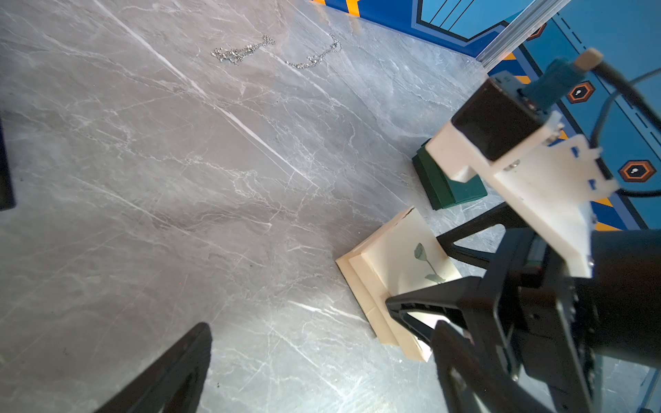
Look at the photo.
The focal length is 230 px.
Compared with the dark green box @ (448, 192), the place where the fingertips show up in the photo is lower.
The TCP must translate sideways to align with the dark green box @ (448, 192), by 163 mm to the right.
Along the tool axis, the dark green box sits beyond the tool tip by 212 mm.
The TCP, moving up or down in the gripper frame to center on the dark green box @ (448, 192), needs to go 37 mm down.
